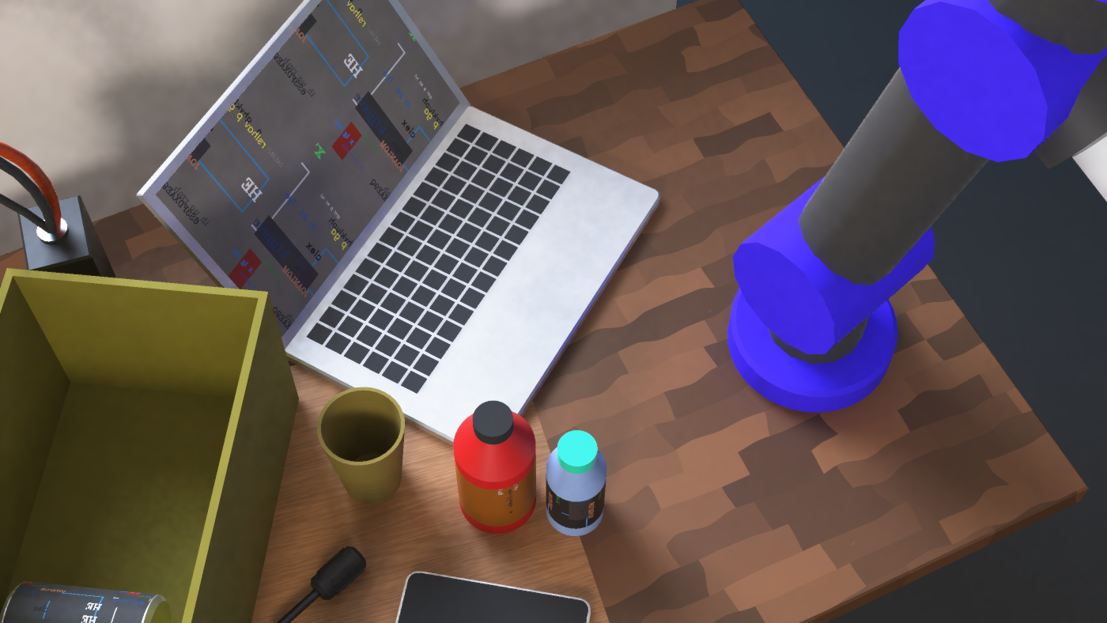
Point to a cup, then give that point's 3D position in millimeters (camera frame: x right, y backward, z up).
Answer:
(363,439), at (-154, -1263, -103)

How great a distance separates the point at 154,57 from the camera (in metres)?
1.44

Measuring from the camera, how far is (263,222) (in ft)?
4.26

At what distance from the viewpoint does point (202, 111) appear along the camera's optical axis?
1525 millimetres

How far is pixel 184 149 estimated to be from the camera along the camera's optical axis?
48.78 inches

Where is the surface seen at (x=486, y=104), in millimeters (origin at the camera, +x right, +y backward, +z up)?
(-63, -1475, 196)

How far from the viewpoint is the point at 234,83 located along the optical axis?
127.4 centimetres

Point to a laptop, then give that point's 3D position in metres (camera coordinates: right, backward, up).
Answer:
(395, 217), at (-0.141, -1.393, 0.084)

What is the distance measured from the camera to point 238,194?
1.28m

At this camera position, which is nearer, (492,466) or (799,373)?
(492,466)

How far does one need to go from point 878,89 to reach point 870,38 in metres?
0.11

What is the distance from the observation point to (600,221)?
4.565ft

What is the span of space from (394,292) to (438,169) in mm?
136

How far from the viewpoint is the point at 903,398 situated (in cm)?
131.4

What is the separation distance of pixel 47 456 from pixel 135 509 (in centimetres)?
9.1

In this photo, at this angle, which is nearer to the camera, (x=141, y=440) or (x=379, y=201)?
(x=141, y=440)

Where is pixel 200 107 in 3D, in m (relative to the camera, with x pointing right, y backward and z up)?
(-0.344, -1.520, 0.199)

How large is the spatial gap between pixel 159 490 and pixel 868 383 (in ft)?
1.92

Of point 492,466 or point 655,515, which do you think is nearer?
point 492,466
